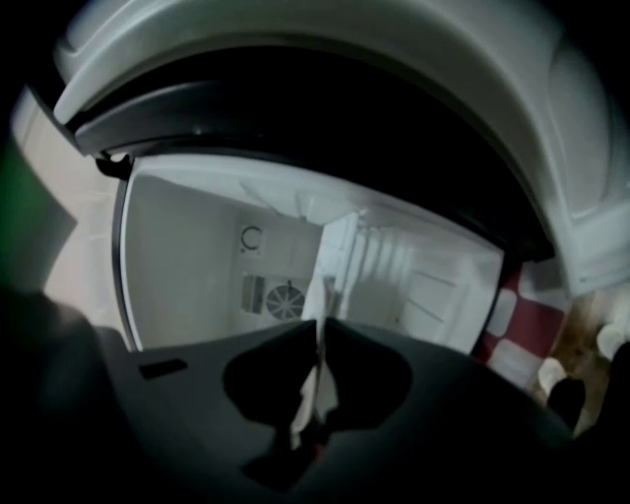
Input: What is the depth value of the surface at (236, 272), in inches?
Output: 11.1 in
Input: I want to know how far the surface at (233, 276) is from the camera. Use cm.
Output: 28.2 cm
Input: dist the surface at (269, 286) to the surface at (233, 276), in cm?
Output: 7.9 cm
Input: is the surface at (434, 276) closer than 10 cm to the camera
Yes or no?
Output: No
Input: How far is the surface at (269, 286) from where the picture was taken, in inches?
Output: 11.5 in
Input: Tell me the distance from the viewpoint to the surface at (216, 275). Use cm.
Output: 23.0 cm
